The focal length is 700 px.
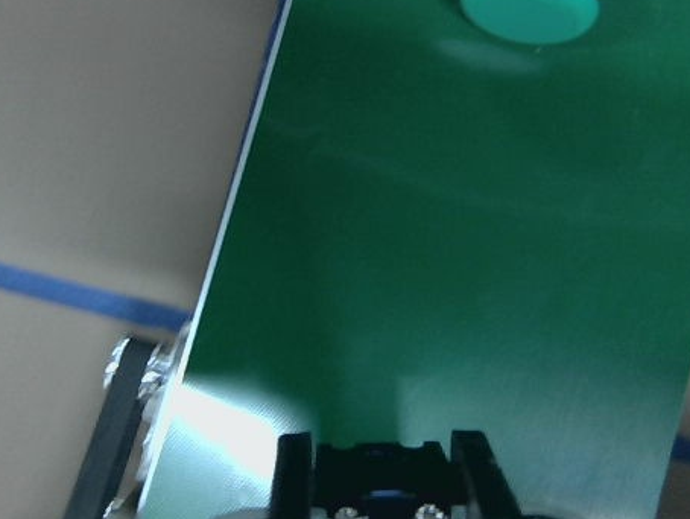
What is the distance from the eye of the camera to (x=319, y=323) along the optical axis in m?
0.213

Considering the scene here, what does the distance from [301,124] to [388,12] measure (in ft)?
0.142

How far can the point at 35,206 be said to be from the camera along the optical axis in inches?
10.99

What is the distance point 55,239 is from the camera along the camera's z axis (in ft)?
0.918

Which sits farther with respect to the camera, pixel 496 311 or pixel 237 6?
pixel 237 6

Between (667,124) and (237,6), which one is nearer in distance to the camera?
(667,124)

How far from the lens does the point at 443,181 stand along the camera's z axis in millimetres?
215

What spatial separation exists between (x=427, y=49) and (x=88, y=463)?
172 millimetres

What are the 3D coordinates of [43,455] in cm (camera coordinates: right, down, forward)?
(-12.0, 7.8, 28.1)

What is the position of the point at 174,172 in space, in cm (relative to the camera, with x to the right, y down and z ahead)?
(-6.9, -3.5, 28.2)

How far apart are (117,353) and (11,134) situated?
10.6 centimetres

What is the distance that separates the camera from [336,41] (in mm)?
213

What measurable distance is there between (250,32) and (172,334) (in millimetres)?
126

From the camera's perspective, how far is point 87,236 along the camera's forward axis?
0.280m

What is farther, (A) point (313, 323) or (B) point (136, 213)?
(B) point (136, 213)

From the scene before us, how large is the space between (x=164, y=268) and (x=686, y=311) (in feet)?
0.616

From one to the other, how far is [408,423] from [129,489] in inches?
3.68

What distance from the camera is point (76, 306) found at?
0.280m

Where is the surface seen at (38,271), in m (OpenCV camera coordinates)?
(-0.123, 0.005, 0.280)

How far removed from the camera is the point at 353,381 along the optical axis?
0.214 metres

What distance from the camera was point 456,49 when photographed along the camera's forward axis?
0.214 m

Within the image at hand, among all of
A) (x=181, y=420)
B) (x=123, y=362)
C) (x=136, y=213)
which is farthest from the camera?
(x=136, y=213)

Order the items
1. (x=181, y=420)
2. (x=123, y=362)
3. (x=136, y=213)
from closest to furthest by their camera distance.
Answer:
(x=181, y=420), (x=123, y=362), (x=136, y=213)
